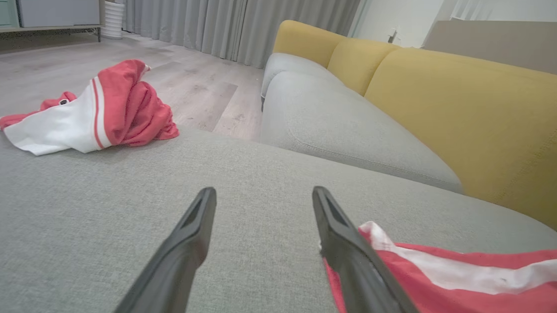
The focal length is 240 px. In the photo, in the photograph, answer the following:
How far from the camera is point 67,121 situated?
0.283 m

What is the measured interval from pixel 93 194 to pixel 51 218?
0.041 metres

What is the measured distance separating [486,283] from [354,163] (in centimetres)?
43.2

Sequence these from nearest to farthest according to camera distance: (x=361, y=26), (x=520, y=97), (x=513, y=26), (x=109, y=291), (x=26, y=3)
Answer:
1. (x=109, y=291)
2. (x=520, y=97)
3. (x=513, y=26)
4. (x=26, y=3)
5. (x=361, y=26)

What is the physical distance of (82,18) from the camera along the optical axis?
2.073m

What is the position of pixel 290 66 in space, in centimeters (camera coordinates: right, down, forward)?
(8.1, -64.7, 180.7)

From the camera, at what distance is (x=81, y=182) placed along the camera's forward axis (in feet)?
0.758

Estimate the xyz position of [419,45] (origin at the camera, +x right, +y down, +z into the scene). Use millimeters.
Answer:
(987, -781, 1794)

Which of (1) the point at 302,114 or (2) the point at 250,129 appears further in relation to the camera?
(2) the point at 250,129

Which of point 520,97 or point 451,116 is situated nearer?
point 520,97

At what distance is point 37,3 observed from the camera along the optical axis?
158.0 centimetres

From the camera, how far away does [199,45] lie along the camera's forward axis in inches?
137.58

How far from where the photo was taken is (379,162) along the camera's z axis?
65.1 centimetres

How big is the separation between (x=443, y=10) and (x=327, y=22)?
6.715 feet

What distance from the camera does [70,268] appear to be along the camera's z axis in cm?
15.8

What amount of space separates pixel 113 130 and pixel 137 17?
3979 mm

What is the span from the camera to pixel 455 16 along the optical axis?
64.62 inches

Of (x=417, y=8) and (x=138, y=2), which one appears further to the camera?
(x=138, y=2)

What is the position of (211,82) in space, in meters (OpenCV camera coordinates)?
(-0.600, -0.668, 2.206)

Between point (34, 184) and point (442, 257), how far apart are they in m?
0.424

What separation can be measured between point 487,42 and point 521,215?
108.8cm

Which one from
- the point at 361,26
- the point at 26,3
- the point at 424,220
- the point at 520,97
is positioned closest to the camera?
the point at 424,220

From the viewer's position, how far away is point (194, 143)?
0.374 meters
